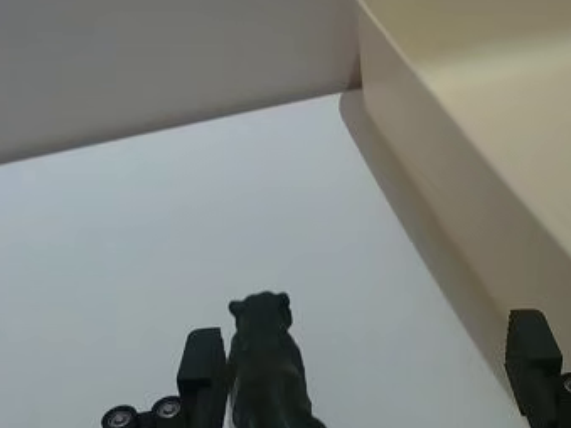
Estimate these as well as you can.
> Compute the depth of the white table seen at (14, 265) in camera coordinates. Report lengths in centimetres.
31.0
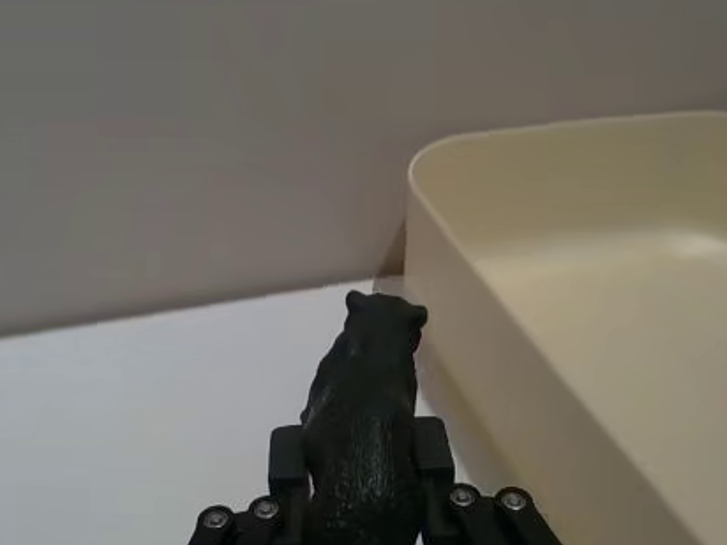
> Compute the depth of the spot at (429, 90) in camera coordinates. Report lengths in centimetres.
33.8
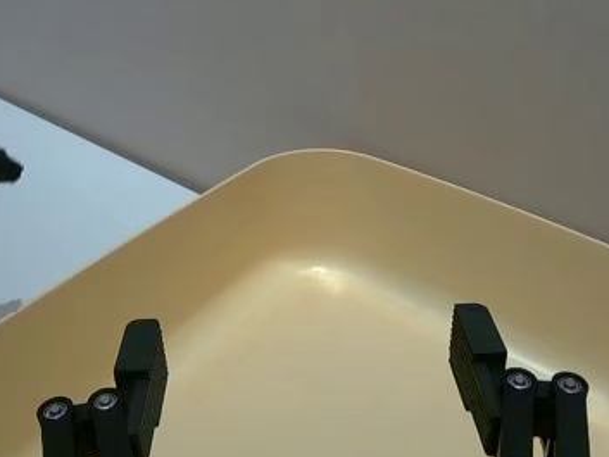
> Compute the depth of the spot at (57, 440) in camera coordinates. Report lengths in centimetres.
14.3
